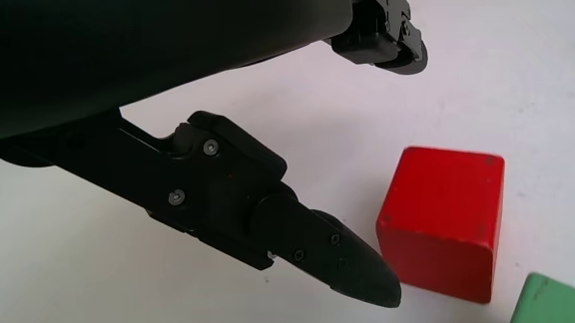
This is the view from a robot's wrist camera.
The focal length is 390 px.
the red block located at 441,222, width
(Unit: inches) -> around 2 inches
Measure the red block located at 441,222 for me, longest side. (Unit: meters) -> around 0.07 meters
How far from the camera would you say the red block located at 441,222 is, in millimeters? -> around 164 millimeters
